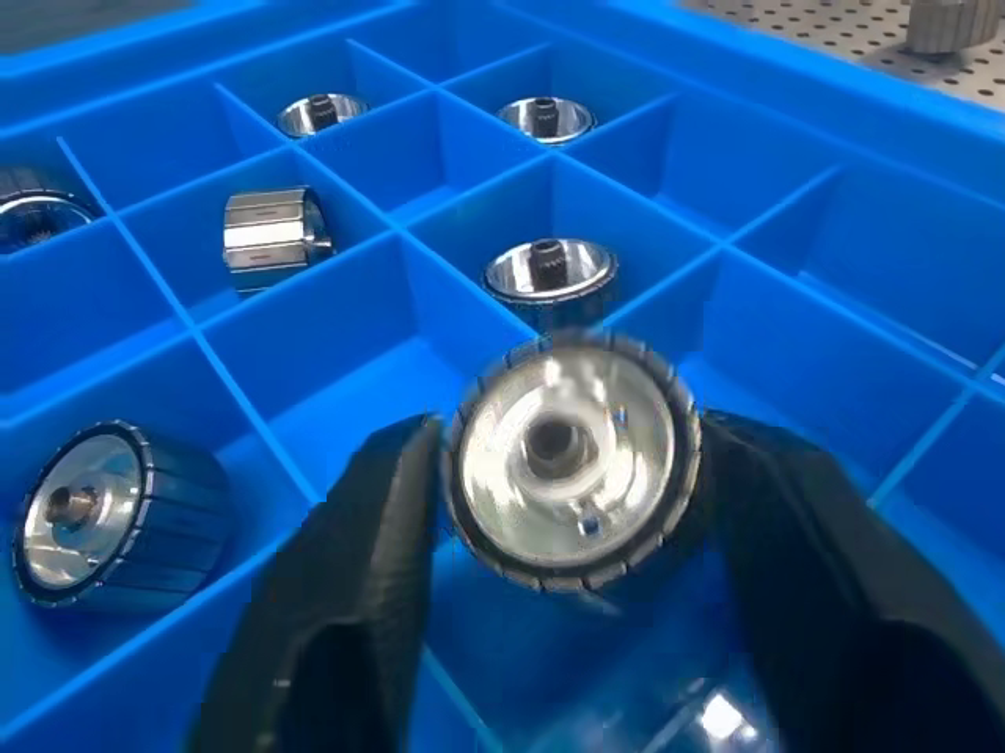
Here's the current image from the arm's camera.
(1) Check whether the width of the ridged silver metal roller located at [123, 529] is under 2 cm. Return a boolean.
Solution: False
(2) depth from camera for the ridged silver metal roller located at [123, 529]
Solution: It's about 11.4 cm away.
